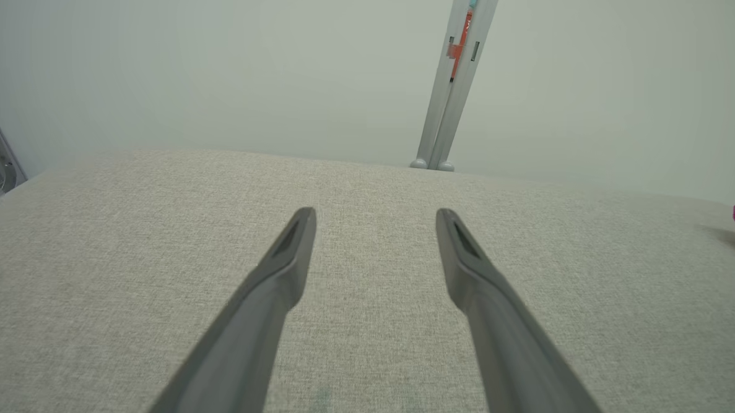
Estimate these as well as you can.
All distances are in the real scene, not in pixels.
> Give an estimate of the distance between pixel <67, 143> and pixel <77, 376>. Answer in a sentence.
The vector from pixel <67, 143> to pixel <77, 376> has a length of 792 millimeters.
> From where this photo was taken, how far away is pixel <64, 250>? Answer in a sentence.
The camera is separated from pixel <64, 250> by 220 millimeters.
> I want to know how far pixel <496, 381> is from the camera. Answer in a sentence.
From the viewpoint of this photo, pixel <496, 381> is 62 millimeters away.
